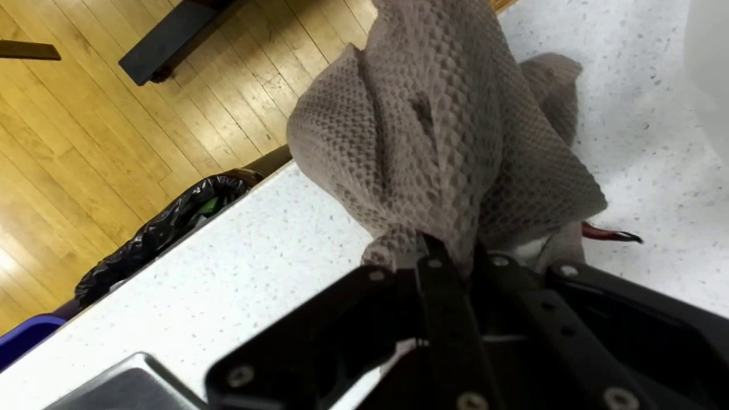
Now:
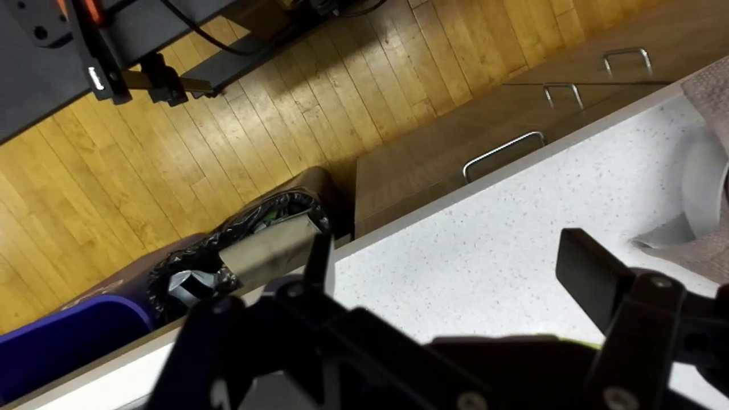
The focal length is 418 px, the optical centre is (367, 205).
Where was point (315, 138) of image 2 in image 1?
[282, 112]
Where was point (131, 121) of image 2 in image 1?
[83, 121]
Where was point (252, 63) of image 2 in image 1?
[194, 35]
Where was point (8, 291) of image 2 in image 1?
[1, 313]
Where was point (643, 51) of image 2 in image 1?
out of view
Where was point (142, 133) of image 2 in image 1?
[98, 132]
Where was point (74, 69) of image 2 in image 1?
out of view
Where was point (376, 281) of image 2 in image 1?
[218, 285]
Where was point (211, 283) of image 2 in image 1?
hidden
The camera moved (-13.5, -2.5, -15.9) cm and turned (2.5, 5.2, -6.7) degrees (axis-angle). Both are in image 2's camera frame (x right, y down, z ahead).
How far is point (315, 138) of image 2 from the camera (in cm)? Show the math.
Same point in image 1: (282, 112)
Lens distortion: small
Corrected for the turn = (282, 112) rotated by (-2.5, -5.2, 6.7) degrees = (253, 118)
Shift in x = 253 - 315 = -62 px
Pixels from centre = 253 - 367 = -114 px
Depth = (focal length * move right - pixels from centre * move ahead) / shift = (418 * (-13.5) - (-114) * (-15.9)) / (-62) = (-5643 - 1812.6) / (-62) = -7455.6 / (-62) = 120.3 cm
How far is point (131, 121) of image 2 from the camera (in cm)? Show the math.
Same point in image 1: (83, 121)
Lens distortion: small
Corrected for the turn = (83, 121) rotated by (-2.5, -5.2, 6.7) degrees = (39, 98)
Shift in x = 39 - 131 = -92 px
Pixels from centre = 39 - 367 = -328 px
Depth = (focal length * move right - pixels from centre * move ahead) / shift = (418 * (-13.5) - (-328) * (-15.9)) / (-92) = (-5643 - 5215.2) / (-92) = -10858.2 / (-92) = 118.0 cm
